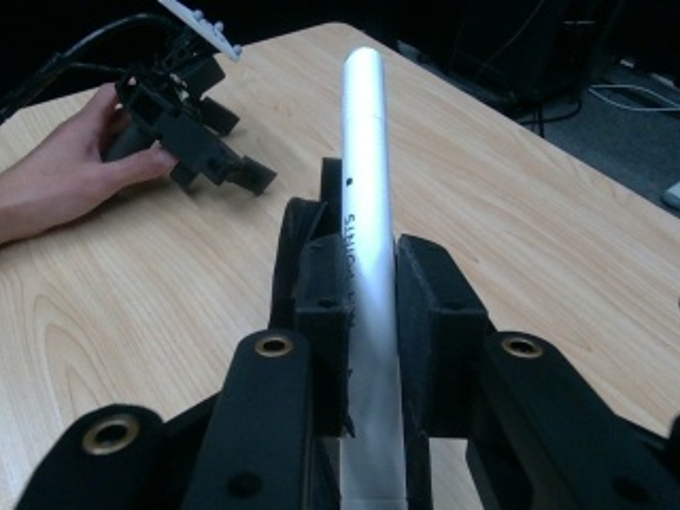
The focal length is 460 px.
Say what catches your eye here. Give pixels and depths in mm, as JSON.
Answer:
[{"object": "silver pen", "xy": [364, 160], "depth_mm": 121}]

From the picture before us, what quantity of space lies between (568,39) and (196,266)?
1.617 meters

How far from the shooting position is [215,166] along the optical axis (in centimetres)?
33.5

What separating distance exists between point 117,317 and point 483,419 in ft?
0.951

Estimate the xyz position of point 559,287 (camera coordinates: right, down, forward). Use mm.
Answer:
(167, 25, 357)

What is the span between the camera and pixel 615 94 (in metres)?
1.791

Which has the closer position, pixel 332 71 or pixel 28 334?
pixel 28 334

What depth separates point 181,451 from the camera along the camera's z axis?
6.5 cm

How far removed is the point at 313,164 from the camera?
0.432m

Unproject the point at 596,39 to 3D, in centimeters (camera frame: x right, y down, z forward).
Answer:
(82.5, -69.7, 151.1)

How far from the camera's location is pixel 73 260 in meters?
0.336

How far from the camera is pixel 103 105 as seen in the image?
35.0 centimetres

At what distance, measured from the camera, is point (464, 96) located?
0.532 m

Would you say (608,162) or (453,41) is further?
(453,41)

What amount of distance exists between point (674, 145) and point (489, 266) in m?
1.635

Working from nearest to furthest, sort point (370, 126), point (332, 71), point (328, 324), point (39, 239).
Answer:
point (328, 324), point (370, 126), point (39, 239), point (332, 71)

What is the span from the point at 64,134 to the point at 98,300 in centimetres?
12.8

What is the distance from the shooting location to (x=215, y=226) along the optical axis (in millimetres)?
370
